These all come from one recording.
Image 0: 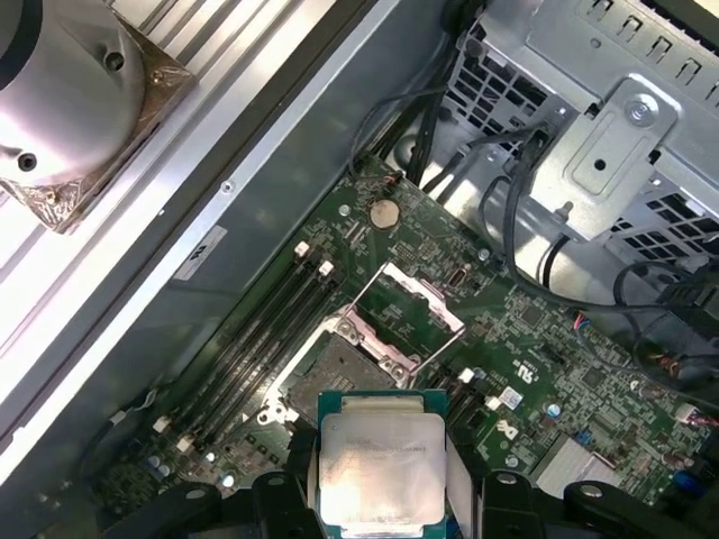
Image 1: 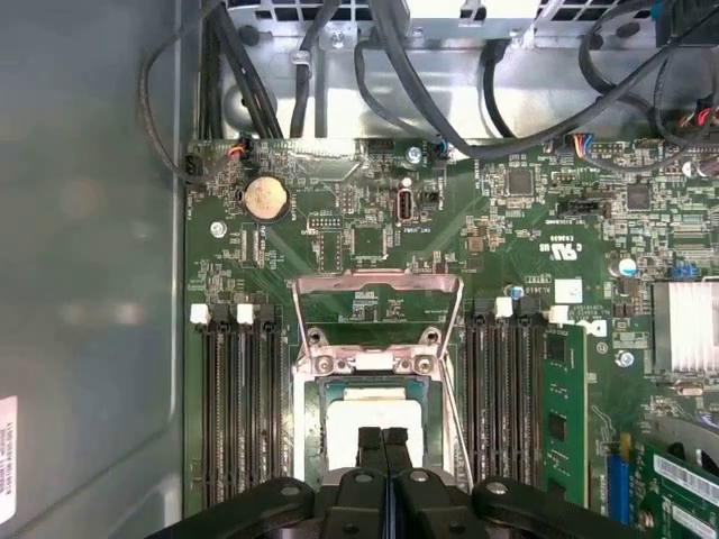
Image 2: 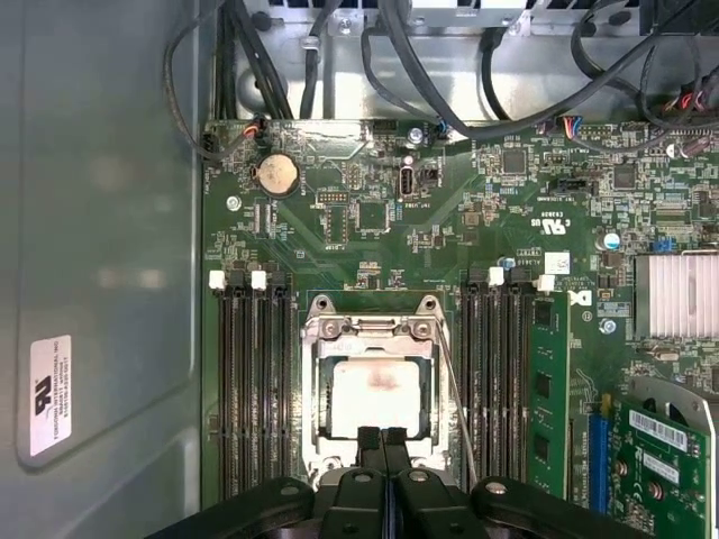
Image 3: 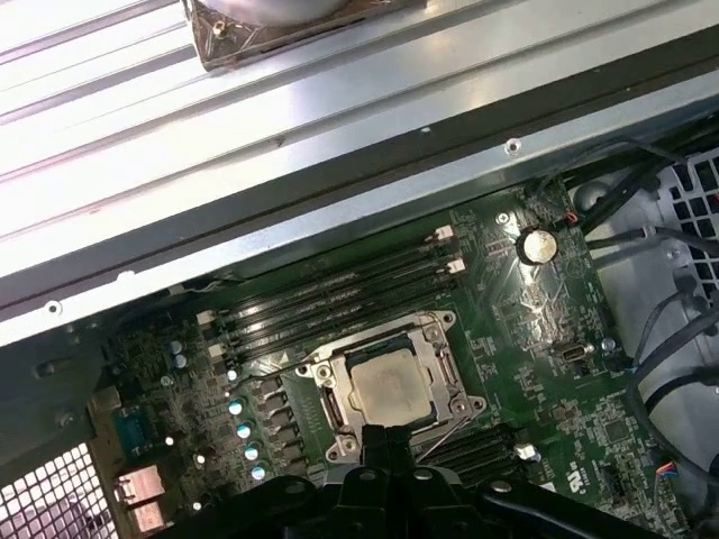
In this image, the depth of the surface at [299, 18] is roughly 11.3 in.
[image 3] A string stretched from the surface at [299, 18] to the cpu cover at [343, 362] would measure 8.7 in.
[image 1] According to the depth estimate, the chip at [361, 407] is 8.0 in from the camera.
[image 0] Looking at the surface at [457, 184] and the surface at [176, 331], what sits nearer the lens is the surface at [176, 331].
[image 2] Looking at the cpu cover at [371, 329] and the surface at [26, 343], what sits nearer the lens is the surface at [26, 343].
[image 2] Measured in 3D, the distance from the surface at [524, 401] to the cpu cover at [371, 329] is 3.4 in.
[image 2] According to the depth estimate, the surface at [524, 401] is 8.8 in from the camera.
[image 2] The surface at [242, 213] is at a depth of 9.1 in.
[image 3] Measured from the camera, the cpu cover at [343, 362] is 10.4 in away.
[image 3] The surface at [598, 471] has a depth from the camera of 10.6 in.
